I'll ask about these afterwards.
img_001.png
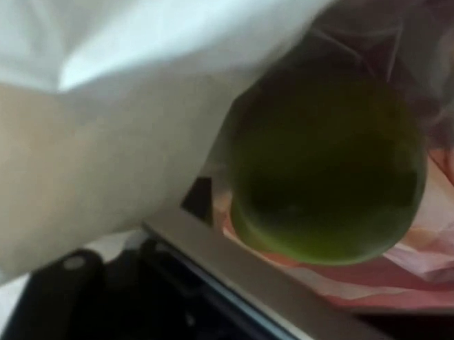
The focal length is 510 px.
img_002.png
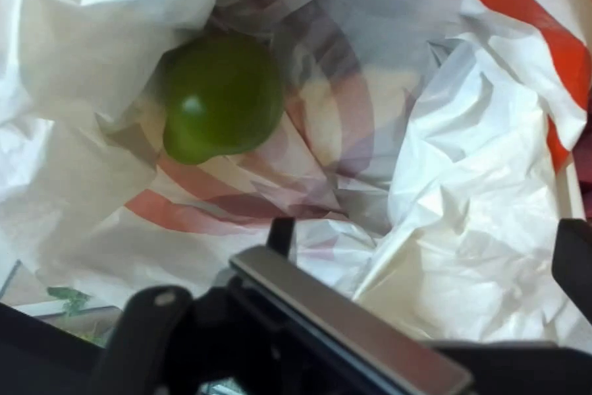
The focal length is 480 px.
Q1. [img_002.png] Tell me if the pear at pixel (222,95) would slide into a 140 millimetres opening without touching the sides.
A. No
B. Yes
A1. B

